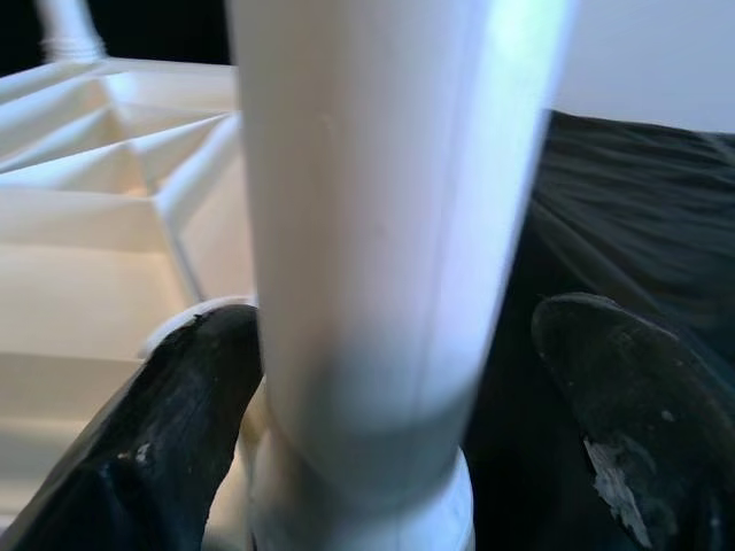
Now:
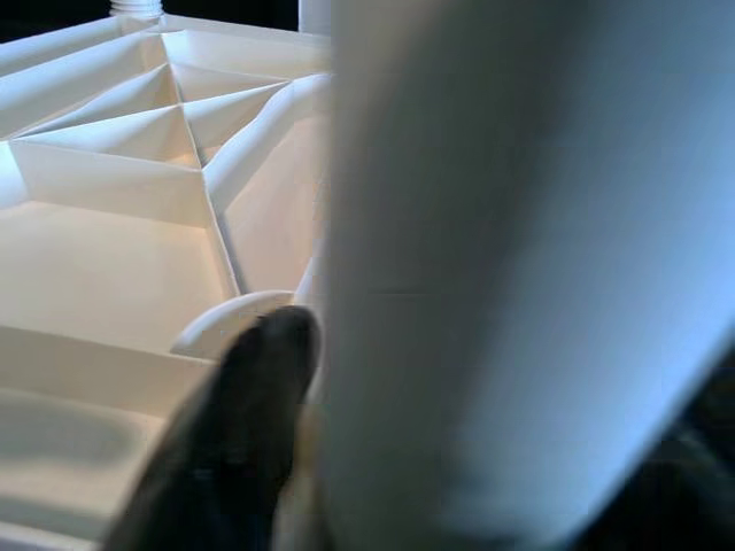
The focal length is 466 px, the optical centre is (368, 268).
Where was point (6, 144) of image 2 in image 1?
out of view
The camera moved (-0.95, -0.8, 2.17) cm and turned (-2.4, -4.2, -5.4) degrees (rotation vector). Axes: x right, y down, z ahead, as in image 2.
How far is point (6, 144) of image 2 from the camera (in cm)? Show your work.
Same point in image 1: out of view, so can't triangulate
Depth ≈ 17.0 cm
